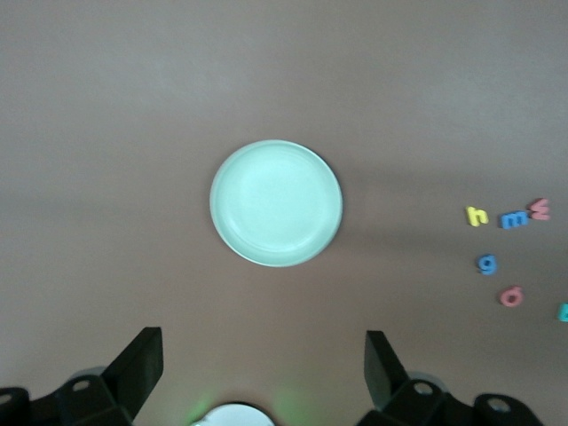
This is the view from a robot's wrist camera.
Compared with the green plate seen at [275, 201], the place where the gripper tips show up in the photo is lower.
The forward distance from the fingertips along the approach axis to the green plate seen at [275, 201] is 39 centimeters.
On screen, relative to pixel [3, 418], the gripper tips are higher.
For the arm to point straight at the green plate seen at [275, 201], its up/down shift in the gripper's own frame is 5 centimeters up.
